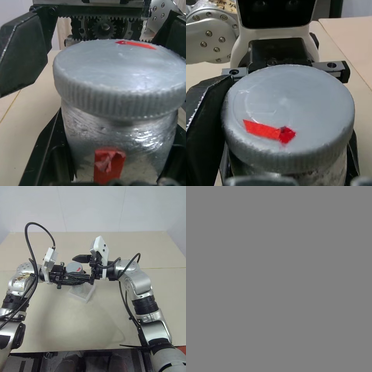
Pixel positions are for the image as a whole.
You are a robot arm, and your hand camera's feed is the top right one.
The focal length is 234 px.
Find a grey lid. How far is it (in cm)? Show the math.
Position in the image: (289, 118)
Edges: (222, 119), (353, 119)
Apparent span = 353 - 222 = 131 px
Actual span: about 4.1 cm
Depth = focal length * actual span / apparent span = 234 * 4.1 / 131 = 7.3 cm
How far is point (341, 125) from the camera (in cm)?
7.0
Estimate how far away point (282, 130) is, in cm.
6.9
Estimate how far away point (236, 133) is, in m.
0.07
